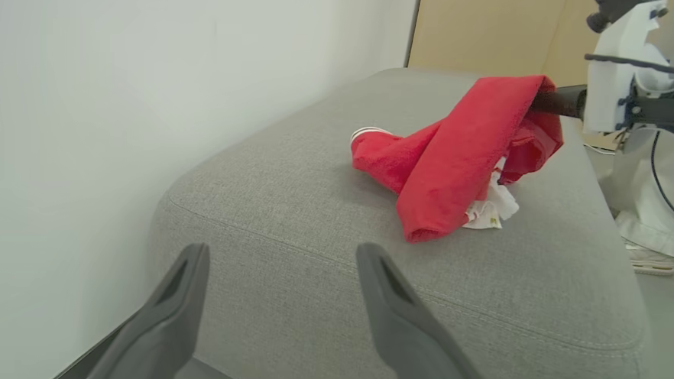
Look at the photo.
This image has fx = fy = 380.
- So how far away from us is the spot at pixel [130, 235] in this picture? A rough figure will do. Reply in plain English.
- The depth is 53 centimeters.
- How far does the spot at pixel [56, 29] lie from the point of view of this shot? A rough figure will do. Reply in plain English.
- I'd say 36 centimeters.
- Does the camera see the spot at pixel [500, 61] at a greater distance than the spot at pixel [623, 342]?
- yes
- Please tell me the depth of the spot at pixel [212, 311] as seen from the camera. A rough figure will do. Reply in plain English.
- The spot at pixel [212, 311] sits about 40 centimeters away.
